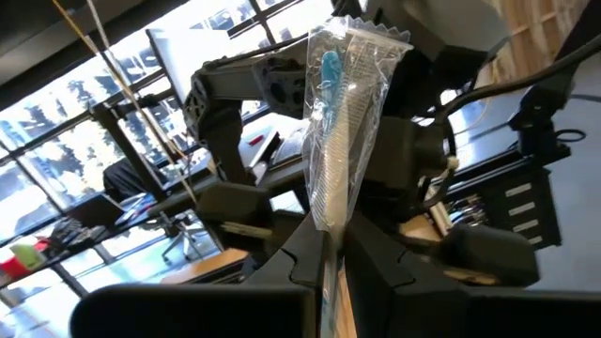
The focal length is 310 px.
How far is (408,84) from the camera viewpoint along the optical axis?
0.590 feet

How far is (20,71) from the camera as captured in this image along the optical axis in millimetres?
2947

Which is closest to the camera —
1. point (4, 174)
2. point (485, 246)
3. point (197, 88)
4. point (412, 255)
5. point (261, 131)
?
point (412, 255)

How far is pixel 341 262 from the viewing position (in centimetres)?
9.6

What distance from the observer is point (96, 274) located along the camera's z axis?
355.9 centimetres

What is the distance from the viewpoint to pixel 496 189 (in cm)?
58.3

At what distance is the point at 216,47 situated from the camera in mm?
1271

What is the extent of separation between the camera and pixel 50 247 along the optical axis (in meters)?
2.17

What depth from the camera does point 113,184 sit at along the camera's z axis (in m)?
2.90

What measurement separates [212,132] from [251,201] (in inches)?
11.27

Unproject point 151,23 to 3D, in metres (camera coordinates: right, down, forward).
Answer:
(-1.449, -1.425, 2.878)

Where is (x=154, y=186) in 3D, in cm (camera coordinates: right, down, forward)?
(-55.6, 5.4, 113.2)

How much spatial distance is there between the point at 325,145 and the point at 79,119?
3.96m

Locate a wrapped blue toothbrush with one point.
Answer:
(343,123)

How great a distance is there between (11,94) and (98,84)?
0.84m

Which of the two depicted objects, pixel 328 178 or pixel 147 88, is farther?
pixel 147 88

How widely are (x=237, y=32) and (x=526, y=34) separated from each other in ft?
8.74

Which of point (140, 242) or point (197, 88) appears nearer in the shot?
point (197, 88)
